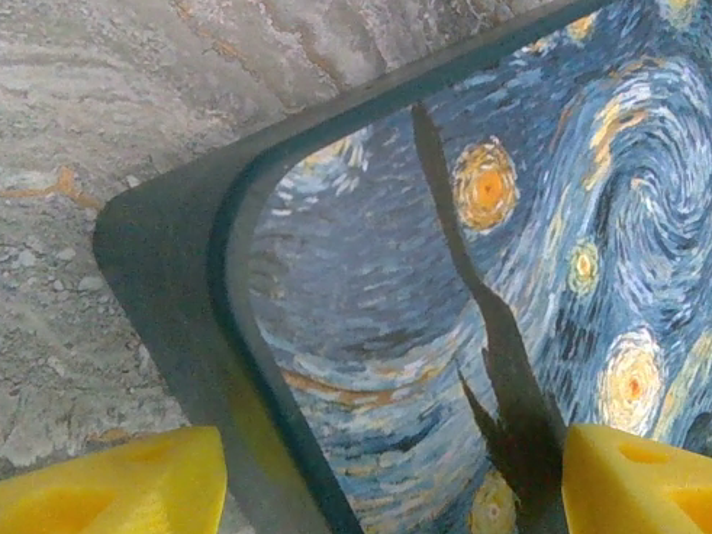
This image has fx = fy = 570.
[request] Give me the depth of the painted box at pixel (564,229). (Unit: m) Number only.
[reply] 0.089
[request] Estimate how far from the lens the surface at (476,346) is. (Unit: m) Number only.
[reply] 0.079
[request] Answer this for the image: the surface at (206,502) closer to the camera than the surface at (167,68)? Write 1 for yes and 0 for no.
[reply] 1
